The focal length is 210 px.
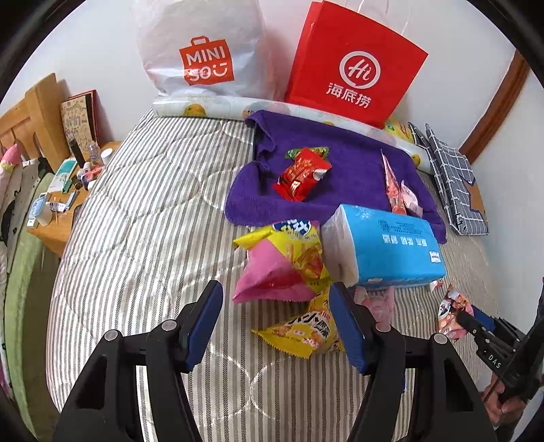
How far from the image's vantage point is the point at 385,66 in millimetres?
271

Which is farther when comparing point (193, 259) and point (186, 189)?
point (186, 189)

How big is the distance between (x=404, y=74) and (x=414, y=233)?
0.335 metres

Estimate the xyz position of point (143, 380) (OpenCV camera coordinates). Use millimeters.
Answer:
(-121, 136, 125)

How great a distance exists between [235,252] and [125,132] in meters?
0.627

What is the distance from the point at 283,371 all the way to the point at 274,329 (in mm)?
52

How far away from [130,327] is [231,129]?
33.7 cm

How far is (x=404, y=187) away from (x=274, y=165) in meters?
0.224

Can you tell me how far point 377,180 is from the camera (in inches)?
13.45

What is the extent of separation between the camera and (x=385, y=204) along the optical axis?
0.313 m

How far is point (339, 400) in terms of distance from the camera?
155mm

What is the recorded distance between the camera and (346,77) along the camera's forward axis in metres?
0.311

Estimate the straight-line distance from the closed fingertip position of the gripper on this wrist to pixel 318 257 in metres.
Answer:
0.067

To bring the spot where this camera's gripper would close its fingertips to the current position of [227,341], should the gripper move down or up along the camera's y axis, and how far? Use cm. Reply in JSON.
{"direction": "down", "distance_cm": 6.6}

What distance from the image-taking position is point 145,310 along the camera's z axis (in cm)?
16.2

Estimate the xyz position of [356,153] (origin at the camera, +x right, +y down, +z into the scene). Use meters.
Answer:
(0.158, -0.154, 0.370)

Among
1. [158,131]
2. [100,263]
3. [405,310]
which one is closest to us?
[100,263]

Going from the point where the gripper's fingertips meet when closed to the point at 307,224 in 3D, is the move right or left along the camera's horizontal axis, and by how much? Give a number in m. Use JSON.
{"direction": "right", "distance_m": 0.029}

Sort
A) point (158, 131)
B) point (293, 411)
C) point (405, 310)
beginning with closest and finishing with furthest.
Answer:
point (293, 411), point (405, 310), point (158, 131)

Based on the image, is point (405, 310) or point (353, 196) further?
point (353, 196)

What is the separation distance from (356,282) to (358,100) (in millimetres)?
378

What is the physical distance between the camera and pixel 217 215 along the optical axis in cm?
23.9

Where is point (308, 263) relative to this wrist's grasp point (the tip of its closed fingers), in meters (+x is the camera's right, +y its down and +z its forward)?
(0.028, -0.007, 0.048)

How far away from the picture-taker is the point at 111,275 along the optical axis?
168mm

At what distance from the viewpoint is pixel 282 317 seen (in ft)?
0.631

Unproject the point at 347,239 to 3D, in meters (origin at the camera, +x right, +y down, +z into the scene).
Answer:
(0.070, 0.008, 0.197)

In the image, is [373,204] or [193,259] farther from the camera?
[373,204]
